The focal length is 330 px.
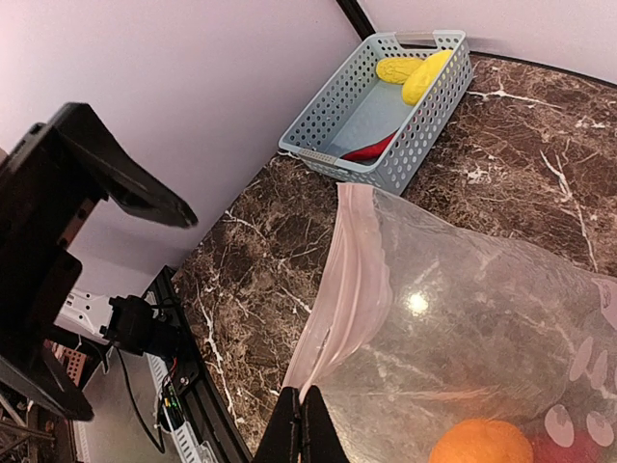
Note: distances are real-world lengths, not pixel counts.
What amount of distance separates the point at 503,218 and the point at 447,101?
193 mm

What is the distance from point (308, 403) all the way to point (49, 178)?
14.3cm

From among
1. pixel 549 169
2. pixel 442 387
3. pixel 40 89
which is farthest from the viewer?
pixel 40 89

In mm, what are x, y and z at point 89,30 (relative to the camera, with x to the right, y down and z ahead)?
(-366, -350, 418)

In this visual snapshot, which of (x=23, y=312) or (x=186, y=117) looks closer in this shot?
(x=23, y=312)

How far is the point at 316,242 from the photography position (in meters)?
0.48

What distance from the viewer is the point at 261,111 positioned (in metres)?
0.66

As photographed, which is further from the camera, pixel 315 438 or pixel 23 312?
pixel 23 312

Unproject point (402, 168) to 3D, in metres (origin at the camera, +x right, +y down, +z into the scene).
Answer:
(0.130, -0.081, 0.399)

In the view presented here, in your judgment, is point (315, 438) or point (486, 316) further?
point (486, 316)

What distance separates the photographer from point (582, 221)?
0.868 feet

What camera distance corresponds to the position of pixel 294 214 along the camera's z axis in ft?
1.76

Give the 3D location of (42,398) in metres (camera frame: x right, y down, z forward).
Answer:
(-0.090, 0.059, 0.081)

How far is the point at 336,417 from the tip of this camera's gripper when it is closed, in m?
0.28

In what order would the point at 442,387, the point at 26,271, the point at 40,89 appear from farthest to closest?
1. the point at 40,89
2. the point at 442,387
3. the point at 26,271

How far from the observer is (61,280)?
0.460 ft

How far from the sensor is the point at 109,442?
0.52 meters

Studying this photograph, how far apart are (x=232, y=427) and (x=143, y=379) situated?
26.9 cm

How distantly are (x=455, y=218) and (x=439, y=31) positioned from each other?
1.010 ft

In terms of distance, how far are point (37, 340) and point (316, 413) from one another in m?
0.14

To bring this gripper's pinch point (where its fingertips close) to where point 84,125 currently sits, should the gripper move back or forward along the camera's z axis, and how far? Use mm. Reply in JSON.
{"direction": "forward", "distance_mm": 22}

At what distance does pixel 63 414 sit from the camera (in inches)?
3.16

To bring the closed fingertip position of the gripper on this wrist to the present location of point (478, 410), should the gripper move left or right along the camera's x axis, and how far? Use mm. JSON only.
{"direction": "right", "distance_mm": 167}

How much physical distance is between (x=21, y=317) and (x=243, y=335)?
37.0cm

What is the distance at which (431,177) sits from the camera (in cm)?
41.5

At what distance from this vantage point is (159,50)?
50.3 cm

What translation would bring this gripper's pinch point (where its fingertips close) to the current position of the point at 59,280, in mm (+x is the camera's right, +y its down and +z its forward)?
(-125, -27, 45)
